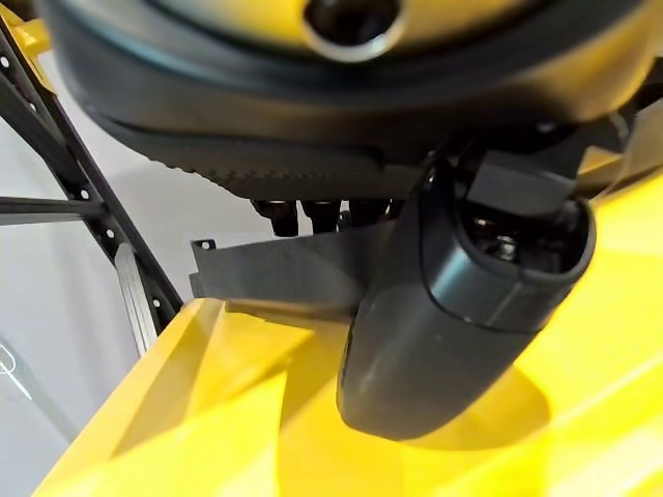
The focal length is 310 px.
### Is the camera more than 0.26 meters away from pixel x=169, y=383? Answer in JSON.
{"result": false}

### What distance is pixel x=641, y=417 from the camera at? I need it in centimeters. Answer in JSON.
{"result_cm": 7.3}

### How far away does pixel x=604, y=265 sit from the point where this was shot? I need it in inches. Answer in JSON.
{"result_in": 4.5}

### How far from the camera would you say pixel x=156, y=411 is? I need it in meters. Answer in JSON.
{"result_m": 0.121}

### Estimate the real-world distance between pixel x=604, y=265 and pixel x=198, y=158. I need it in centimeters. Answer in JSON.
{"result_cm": 13.7}

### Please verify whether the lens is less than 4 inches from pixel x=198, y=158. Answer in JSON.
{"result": true}

